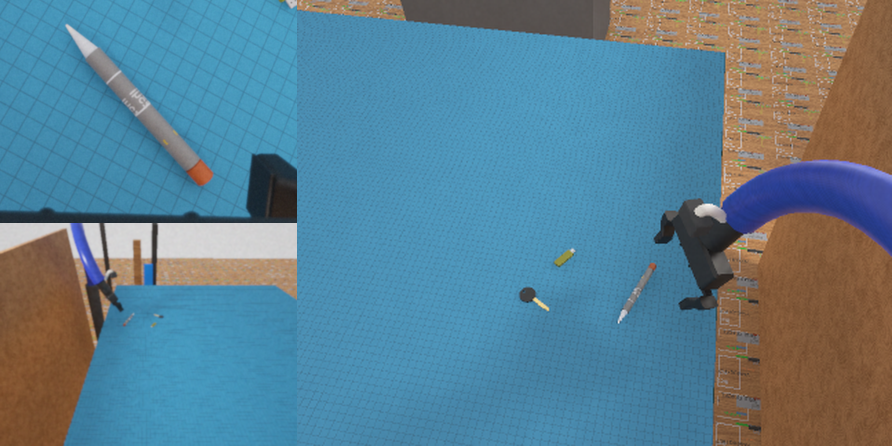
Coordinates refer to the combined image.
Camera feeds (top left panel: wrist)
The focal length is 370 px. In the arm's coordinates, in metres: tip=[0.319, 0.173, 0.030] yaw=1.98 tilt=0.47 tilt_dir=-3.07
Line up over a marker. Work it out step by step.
Marker: pixel (143, 110)
Where the gripper would land: (98, 176)
Error right in the image ≈ 0.024 m
Error up in the image ≈ 0.038 m
Image right, in the arm's axes = (cos(yaw), sin(yaw)) = (cos(1.98), sin(1.98)) = (-0.398, 0.917)
Image up, in the arm's axes = (-sin(yaw), cos(yaw)) = (-0.917, -0.398)
Move = error right × image right + error up × image up = 0.024 × (-0.398, 0.917) + 0.038 × (-0.917, -0.398) = (-0.044, 0.007) m
New position = tip + move = (0.319, 0.173) + (-0.044, 0.007) = (0.275, 0.180) m
Distance to move = √((-0.044)² + 0.007²) = 0.045 m
Already lined up (within 0.02 m)? 0.045 ≥ 0.02, so no
